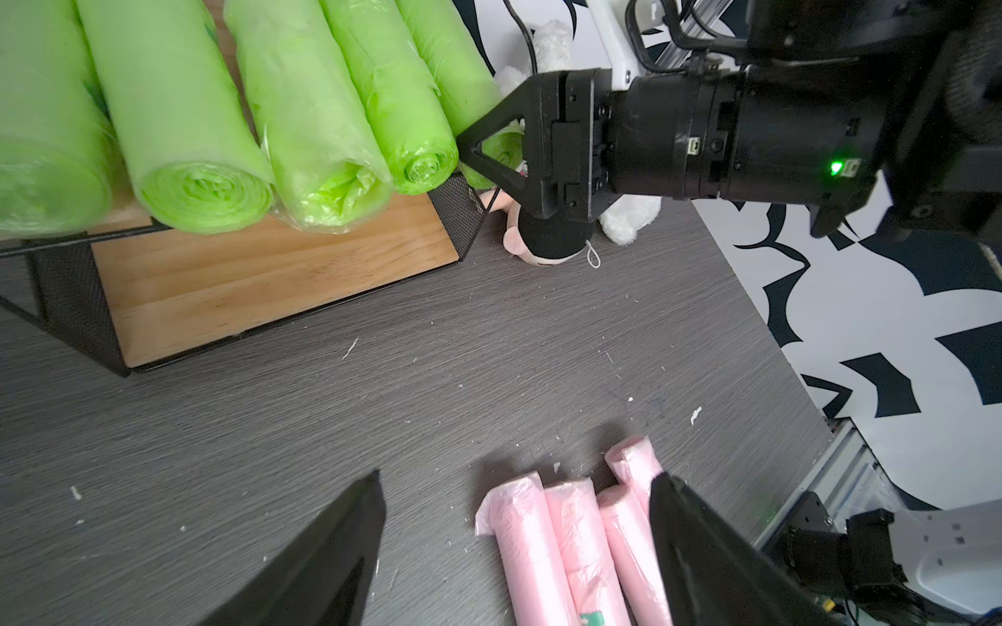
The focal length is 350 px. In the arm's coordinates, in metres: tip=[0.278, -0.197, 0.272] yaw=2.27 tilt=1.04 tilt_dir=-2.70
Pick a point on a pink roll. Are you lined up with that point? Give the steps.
Pink roll: pixel (572, 503)
Where the gripper would land if lowered vertically: (392, 507)
Error right in the picture ≈ 0.154 m
Error up in the picture ≈ 0.004 m
Picture right, in the arm's axes = (cos(yaw), sin(yaw)) = (cos(2.27), sin(2.27)) = (-0.644, 0.765)
Picture up, in the arm's axes = (-sin(yaw), cos(yaw)) = (-0.765, -0.644)
Move = error right × picture right + error up × picture up = 0.154 × (-0.644, 0.765) + 0.004 × (-0.765, -0.644) = (-0.102, 0.115) m
Target = tip + move = (0.278, -0.197) + (-0.102, 0.115) = (0.176, -0.082) m
Distance to move = √((-0.102)² + 0.115²) = 0.154 m
Lined up (within 0.02 m)? 0.154 ≥ 0.02, so no
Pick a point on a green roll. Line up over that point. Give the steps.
Green roll: pixel (200, 175)
Where the gripper would land if lowered vertically: (392, 507)
Error right in the picture ≈ -0.120 m
Error up in the picture ≈ 0.111 m
Picture right, in the arm's axes = (cos(yaw), sin(yaw)) = (cos(2.27), sin(2.27)) = (-0.644, 0.765)
Picture up, in the arm's axes = (-sin(yaw), cos(yaw)) = (-0.765, -0.644)
Move = error right × picture right + error up × picture up = -0.120 × (-0.644, 0.765) + 0.111 × (-0.765, -0.644) = (-0.008, -0.163) m
Target = tip + move = (0.278, -0.197) + (-0.008, -0.163) = (0.270, -0.360) m
Distance to move = √((-0.008)² + (-0.163)²) = 0.163 m
Lined up before moving (within 0.02 m)? 0.163 ≥ 0.02, so no
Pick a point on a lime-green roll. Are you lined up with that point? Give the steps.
Lime-green roll: pixel (446, 48)
Where the gripper would land if lowered vertically: (392, 507)
Error right in the picture ≈ -0.031 m (measured in the arm's xy plane; from this camera angle, the point appears right of the landing spot)
Error up in the picture ≈ 0.249 m
Picture right, in the arm's axes = (cos(yaw), sin(yaw)) = (cos(2.27), sin(2.27)) = (-0.644, 0.765)
Picture up, in the arm's axes = (-sin(yaw), cos(yaw)) = (-0.765, -0.644)
Move = error right × picture right + error up × picture up = -0.031 × (-0.644, 0.765) + 0.249 × (-0.765, -0.644) = (-0.171, -0.184) m
Target = tip + move = (0.278, -0.197) + (-0.171, -0.184) = (0.107, -0.381) m
Distance to move = √((-0.171)² + (-0.184)²) = 0.251 m
Lined up (within 0.02 m)? 0.251 ≥ 0.02, so no
